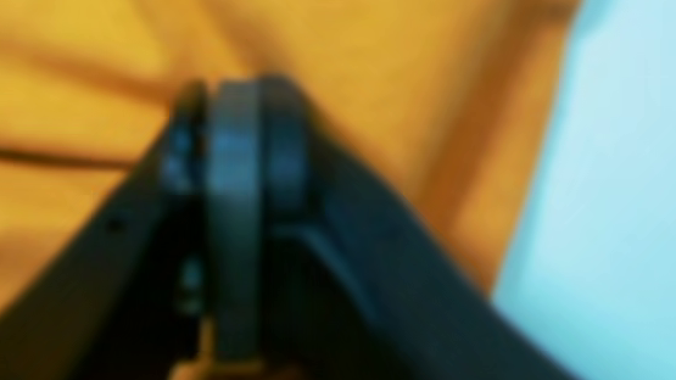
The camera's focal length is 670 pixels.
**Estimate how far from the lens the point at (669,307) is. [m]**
0.11 m.

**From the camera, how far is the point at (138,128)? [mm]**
119 mm.

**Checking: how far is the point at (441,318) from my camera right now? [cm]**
7 cm.

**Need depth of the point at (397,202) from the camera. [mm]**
89 mm.

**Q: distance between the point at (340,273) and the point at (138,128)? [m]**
0.06 m.

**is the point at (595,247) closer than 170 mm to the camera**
Yes.

